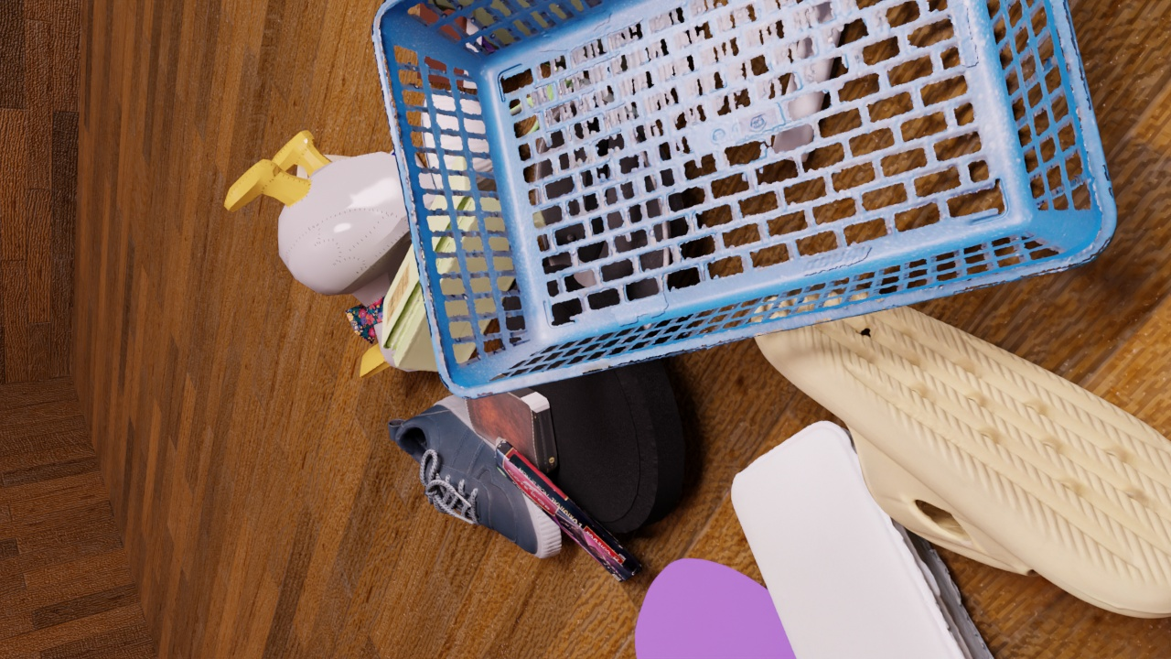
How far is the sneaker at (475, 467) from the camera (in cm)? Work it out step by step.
Opposite edges: (429, 407), (543, 558)
True size parallel to the image plane ≈ 18.2 cm
Size in pixels = √((543 - 429)² + (558 - 407)²) = 189 px
Focal length ≈ 840 px
Depth = focal length × true size / size in pixels = 840 × 18.2 / 189 = 80.9 cm
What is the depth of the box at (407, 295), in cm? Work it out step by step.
Opposite edges: (492, 196), (405, 371)
True size parallel to the image plane ≈ 16.7 cm
Size in pixels = √((492 - 405)² + (371 - 196)²) = 195 px
Depth = focal length × true size / size in pixels = 840 × 16.7 / 195 = 71.9 cm
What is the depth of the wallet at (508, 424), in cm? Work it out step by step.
Opposite edges: (472, 425), (553, 425)
True size parallel to the image plane ≈ 7.2 cm
Size in pixels = 553 - 472 = 81 px
Depth = focal length × true size / size in pixels = 840 × 7.2 / 81 = 74.7 cm
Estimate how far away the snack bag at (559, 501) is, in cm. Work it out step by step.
Opposite edges: (495, 450), (634, 576)
True size parallel to the image plane ≈ 15.6 cm
Size in pixels = √((634 - 495)² + (576 - 450)²) = 188 px
Depth = focal length × true size / size in pixels = 840 × 15.6 / 188 = 69.7 cm
